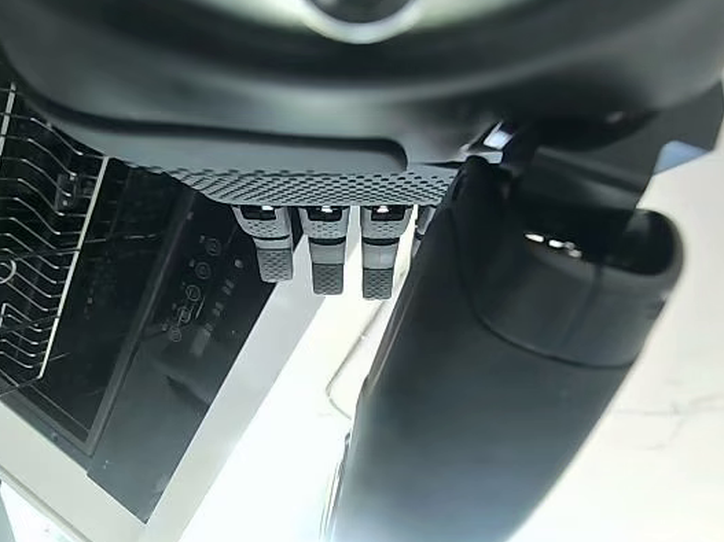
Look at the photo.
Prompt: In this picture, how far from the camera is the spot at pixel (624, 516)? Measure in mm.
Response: ~593 mm

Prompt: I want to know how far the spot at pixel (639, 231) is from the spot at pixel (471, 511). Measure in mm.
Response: ~58 mm

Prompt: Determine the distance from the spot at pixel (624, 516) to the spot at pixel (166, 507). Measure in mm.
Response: ~612 mm

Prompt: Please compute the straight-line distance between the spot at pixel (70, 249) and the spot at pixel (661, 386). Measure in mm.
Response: ~729 mm

